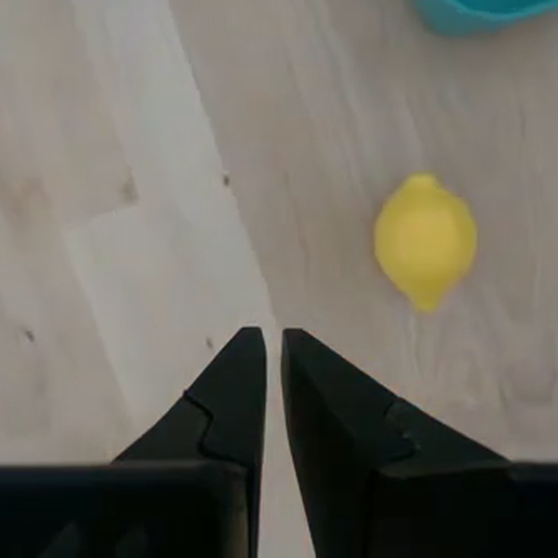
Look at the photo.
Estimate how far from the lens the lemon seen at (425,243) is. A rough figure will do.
22 cm.
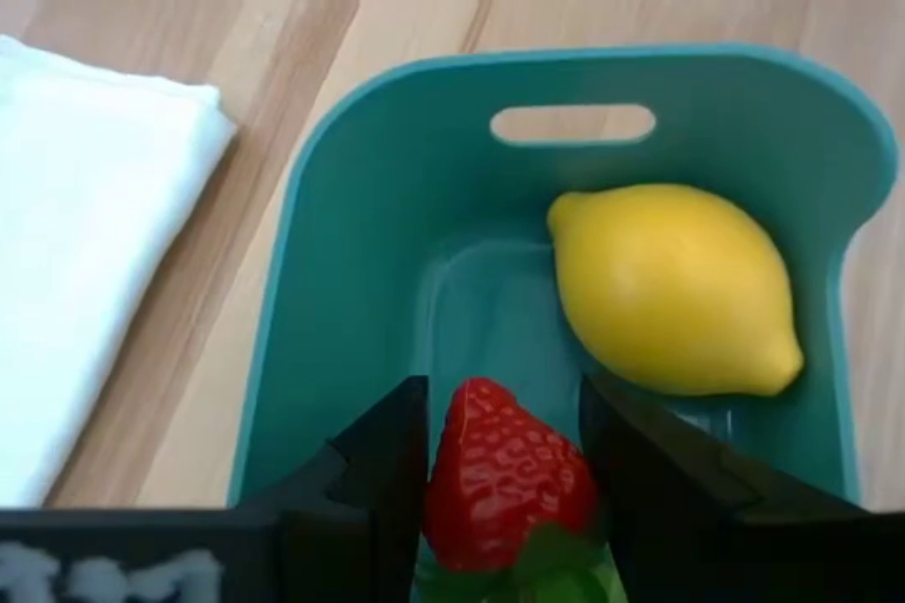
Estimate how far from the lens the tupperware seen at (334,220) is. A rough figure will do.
11 cm.
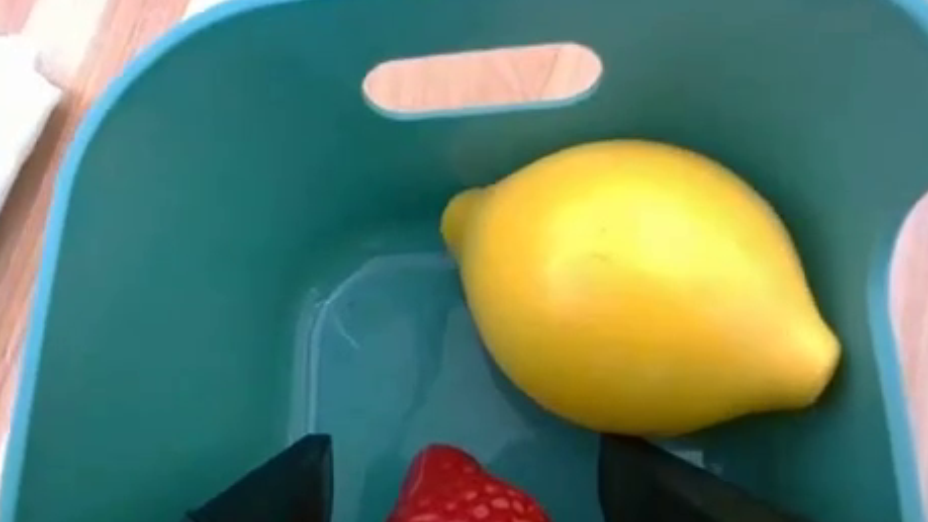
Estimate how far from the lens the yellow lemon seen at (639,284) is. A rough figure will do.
9 cm.
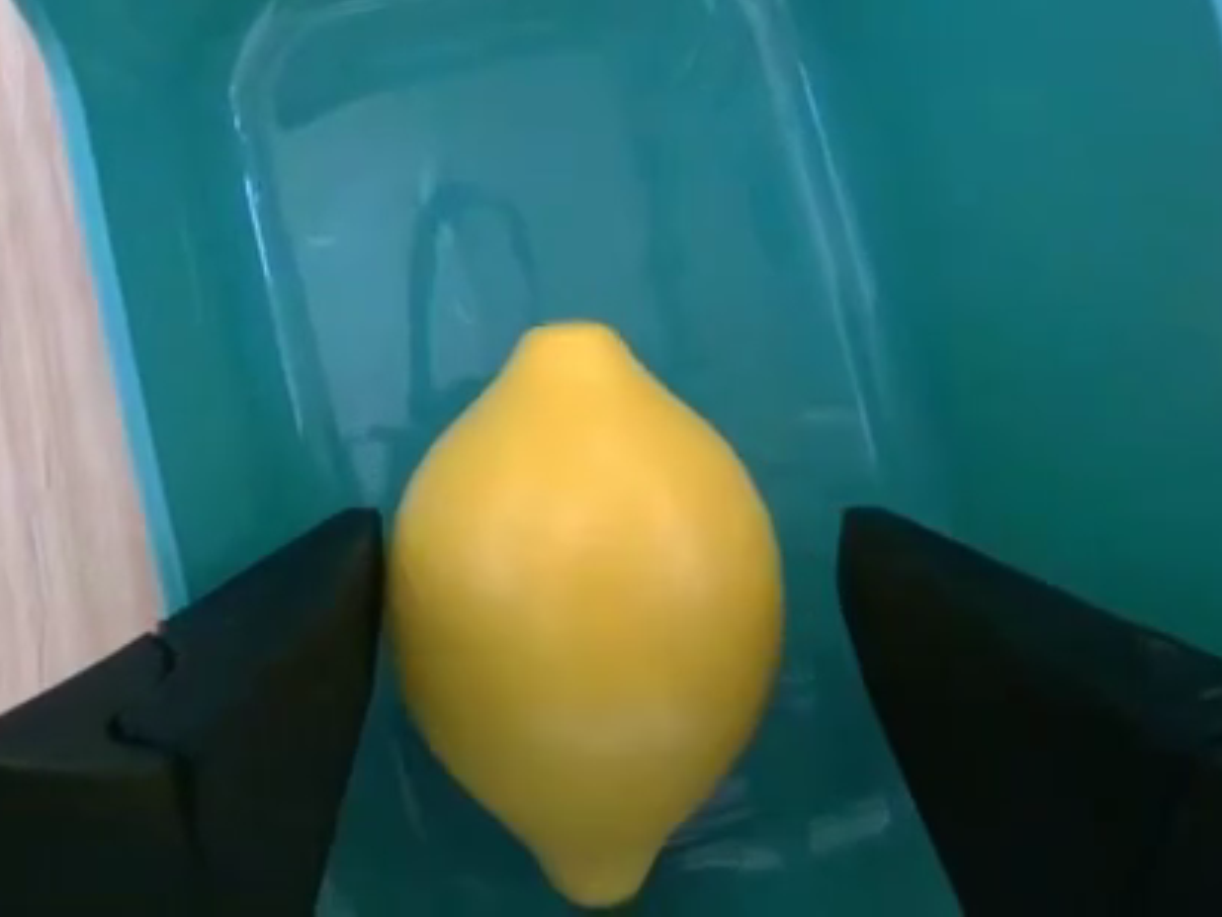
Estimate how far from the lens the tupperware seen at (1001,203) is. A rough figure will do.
11 cm.
